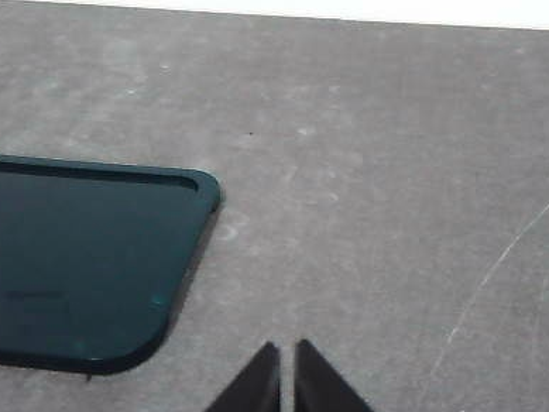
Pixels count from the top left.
the spot at (546, 298) range from camera	31.7cm
depth at the spot at (150, 210)	36.9cm
farther from lens, the spot at (353, 13) or the spot at (504, 78)	the spot at (353, 13)
the spot at (144, 405) distance from the spot at (336, 48)	44.7cm
measured depth of the spot at (144, 405)	25.8cm
